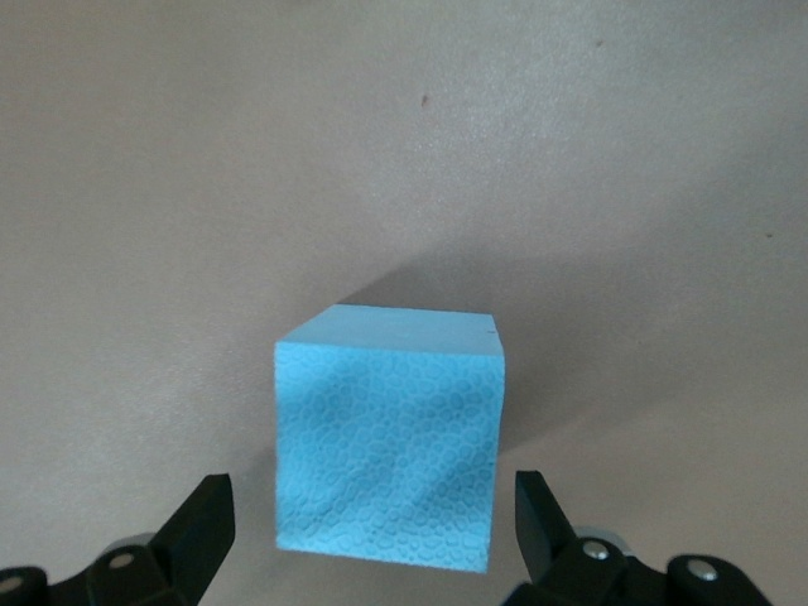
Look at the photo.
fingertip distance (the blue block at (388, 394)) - 2.3 in
